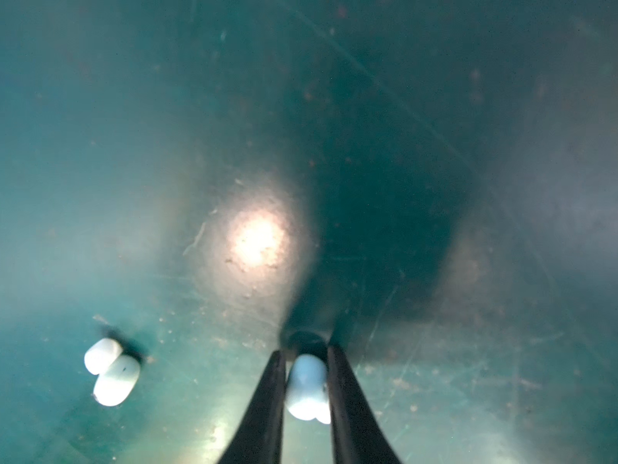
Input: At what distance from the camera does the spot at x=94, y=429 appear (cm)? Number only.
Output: 16.1
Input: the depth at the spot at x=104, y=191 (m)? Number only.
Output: 0.078
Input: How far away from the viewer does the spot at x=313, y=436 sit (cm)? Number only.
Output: 12.5
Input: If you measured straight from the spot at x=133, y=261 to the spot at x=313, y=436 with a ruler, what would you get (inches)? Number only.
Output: 4.2
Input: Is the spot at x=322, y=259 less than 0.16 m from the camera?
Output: yes
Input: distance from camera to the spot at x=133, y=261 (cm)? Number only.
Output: 9.0
